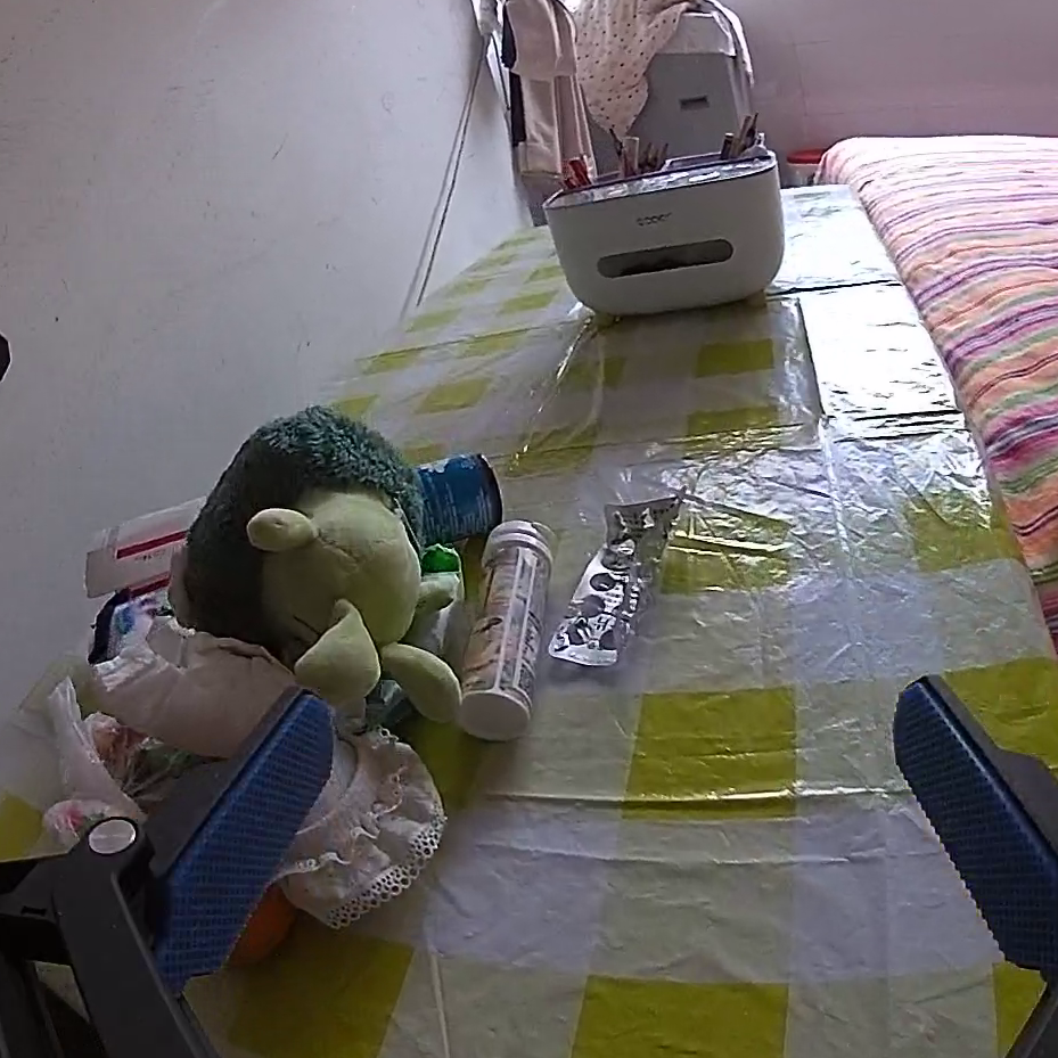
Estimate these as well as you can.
(1) Quick one: is the white tube under 70 mm wide?
[a] No
[b] Yes
Solution: b
(2) In terms of depth, which comes first from the camera: the blue can or the green plush?
[a] the green plush
[b] the blue can
Solution: a
(3) What is the Euclidean distance between the green plush at (322, 564) and the silver blister pack at (618, 587)?
[a] 502 mm
[b] 260 mm
[c] 134 mm
Solution: c
